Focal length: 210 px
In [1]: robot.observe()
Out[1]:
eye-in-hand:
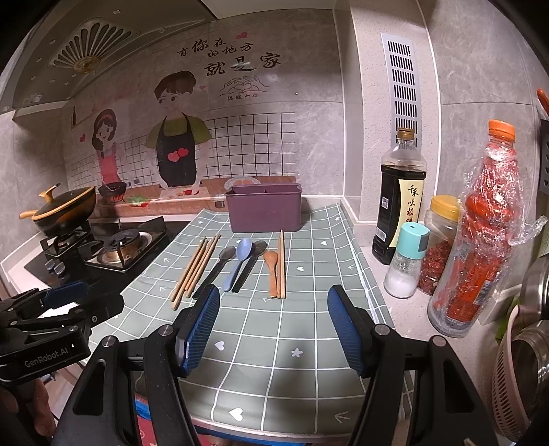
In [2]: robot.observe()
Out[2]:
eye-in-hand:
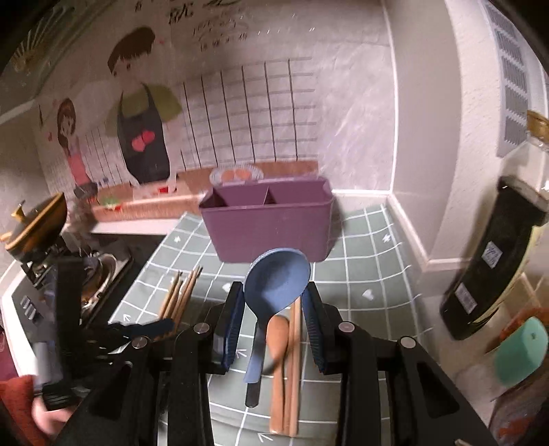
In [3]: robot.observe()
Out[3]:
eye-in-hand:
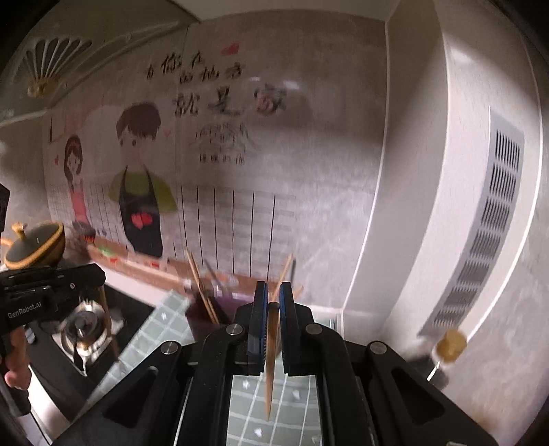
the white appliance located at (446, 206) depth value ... 149 millimetres
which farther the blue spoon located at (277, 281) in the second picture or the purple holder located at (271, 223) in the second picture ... The purple holder
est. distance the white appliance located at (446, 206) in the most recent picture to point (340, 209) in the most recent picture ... 228 millimetres
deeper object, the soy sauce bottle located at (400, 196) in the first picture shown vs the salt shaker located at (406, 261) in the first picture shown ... The soy sauce bottle
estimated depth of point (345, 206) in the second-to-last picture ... 396 millimetres
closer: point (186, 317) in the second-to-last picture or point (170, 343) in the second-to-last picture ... Point (170, 343) in the second-to-last picture
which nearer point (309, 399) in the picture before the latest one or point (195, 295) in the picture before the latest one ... Point (309, 399) in the picture before the latest one
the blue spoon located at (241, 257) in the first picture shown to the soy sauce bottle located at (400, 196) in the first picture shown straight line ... 332 millimetres
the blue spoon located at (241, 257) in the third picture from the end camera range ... 435 millimetres
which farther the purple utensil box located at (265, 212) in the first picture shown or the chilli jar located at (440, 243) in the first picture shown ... The purple utensil box
